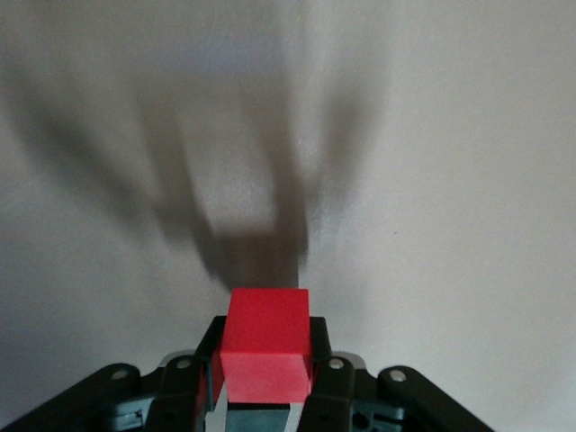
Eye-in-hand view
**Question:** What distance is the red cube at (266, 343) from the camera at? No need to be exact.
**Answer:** Roughly 13 cm.

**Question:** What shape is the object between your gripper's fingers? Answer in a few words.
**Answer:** A cube-like block

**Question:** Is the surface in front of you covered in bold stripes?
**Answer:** No, the surface is a plain pale grey with only shadows across it.

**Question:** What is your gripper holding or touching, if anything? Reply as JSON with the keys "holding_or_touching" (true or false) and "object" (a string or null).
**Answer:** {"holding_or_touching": true, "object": "red block"}

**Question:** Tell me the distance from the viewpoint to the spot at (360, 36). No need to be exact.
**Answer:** About 12 cm from the camera.

